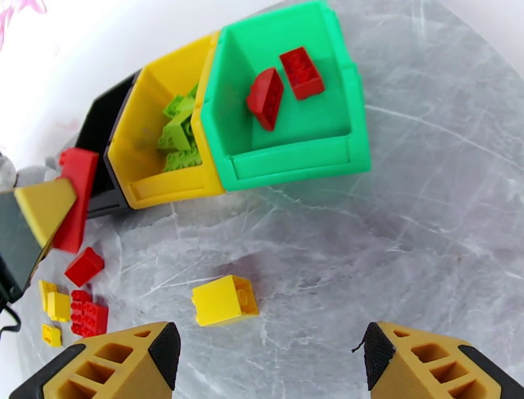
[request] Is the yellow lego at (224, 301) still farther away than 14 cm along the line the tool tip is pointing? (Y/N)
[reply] N.
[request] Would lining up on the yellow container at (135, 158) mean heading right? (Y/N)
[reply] N.
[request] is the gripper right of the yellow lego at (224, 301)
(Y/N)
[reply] Y.
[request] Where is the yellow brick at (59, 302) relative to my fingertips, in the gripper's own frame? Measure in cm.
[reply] Measured from the fingertips in the end effector's frame, the yellow brick at (59, 302) lies 31.4 cm to the left, 18.3 cm down and 13.4 cm forward.
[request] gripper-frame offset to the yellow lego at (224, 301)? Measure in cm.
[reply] In the end effector's own frame, reaching the yellow lego at (224, 301) takes a move of 3.4 cm to the left, 6.9 cm down and 8.0 cm forward.
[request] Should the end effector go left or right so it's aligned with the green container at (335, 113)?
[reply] Going by the photo, right.
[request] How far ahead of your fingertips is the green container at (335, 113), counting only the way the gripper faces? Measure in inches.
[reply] The green container at (335, 113): 8.1 in.
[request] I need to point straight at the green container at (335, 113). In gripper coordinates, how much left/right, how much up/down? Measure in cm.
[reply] You'd move 6.2 cm to the right and 4.4 cm up.
